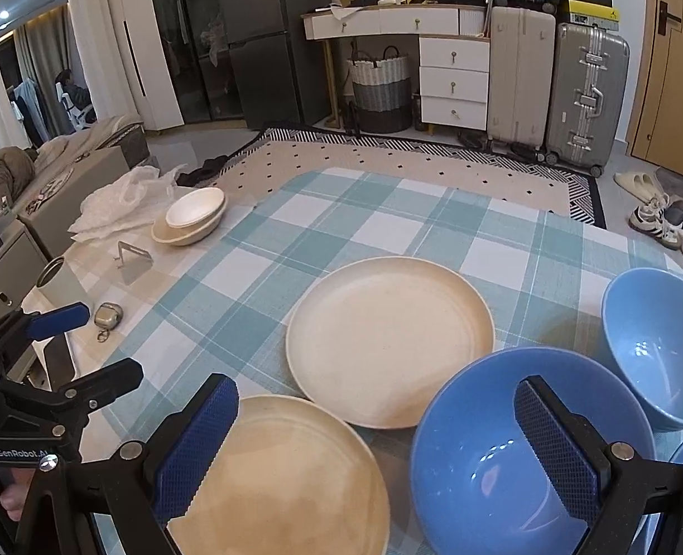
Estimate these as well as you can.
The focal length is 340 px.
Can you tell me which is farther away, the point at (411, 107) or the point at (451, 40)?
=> The point at (411, 107).
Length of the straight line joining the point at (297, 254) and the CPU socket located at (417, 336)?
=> CPU socket not found.
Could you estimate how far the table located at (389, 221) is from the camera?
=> 54.7cm.
